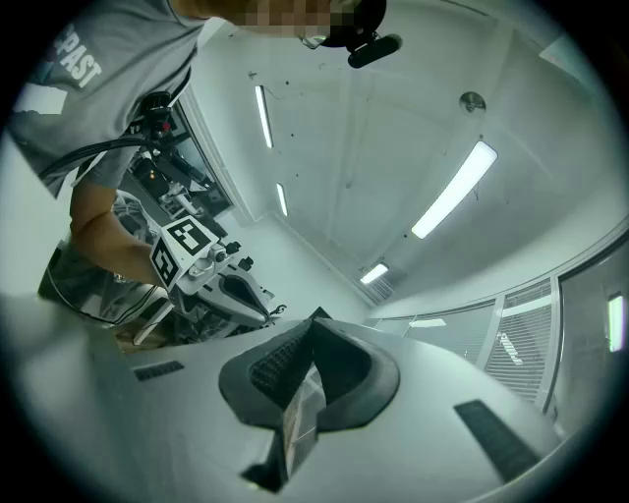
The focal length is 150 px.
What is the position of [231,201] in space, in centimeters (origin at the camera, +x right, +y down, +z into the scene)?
(-301.0, -167.9, 486.4)

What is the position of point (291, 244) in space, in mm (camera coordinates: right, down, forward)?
(-774, -129, 4992)

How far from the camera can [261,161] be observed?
4091 mm

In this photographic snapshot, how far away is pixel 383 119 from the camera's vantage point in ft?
5.192

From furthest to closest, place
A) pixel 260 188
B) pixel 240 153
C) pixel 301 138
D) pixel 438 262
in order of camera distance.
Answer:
pixel 260 188 > pixel 240 153 > pixel 301 138 > pixel 438 262

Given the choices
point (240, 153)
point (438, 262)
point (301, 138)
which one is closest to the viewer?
point (438, 262)

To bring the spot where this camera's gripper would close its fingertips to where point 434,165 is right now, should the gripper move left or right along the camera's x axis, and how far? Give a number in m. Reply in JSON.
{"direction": "right", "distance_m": 1.688}

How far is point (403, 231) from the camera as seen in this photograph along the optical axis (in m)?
2.687

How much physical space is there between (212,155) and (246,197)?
186.1 cm

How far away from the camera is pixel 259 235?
502.5 centimetres

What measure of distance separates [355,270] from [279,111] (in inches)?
185.23

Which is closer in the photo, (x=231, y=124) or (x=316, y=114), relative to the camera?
(x=316, y=114)

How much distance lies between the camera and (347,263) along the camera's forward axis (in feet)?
15.409

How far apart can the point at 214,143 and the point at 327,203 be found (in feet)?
11.347

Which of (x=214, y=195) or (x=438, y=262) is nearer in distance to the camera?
(x=438, y=262)

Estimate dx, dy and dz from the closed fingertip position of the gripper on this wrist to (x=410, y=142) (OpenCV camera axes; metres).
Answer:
(1.346, -1.516, 1.482)

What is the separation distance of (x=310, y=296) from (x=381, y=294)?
2108 mm

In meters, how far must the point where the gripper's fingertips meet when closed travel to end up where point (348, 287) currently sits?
4.766

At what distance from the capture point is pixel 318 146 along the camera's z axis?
8.782 ft

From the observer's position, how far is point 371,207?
2.867 m

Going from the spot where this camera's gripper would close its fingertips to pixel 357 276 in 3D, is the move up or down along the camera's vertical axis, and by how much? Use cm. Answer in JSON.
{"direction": "down", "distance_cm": 84.6}

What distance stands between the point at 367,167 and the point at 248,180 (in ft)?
13.120

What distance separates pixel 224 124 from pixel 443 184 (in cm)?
506.7

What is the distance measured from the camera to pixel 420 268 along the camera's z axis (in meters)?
2.594

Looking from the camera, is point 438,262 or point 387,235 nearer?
point 438,262

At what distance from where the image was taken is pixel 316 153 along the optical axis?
2.835 meters

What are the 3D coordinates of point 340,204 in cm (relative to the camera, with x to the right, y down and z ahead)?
(63.8, -104.2, 346.8)
